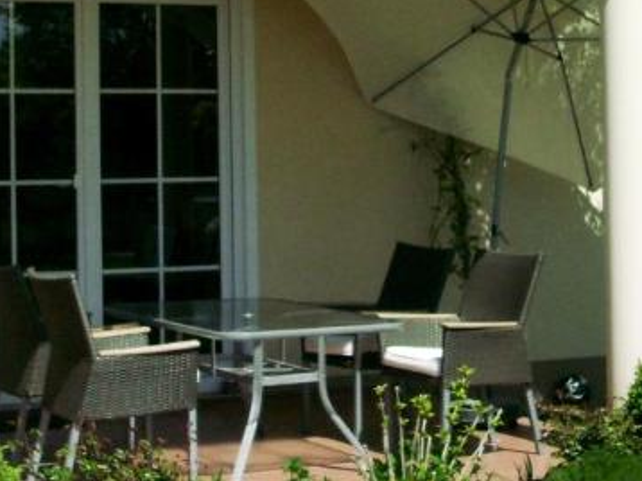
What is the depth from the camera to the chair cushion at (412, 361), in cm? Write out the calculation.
Edge pixels: (380, 359), (442, 362)
Real span across the line of sight ≈ 30.7 cm
Span in pixels = sqrt((442 - 380)^2 + (362 - 359)^2) = 62 px
Focal length ≈ 1820 px
Distance from the camera = focal length * real span / span in pixels = 1820 * 30.7 / 62 = 901.2 cm
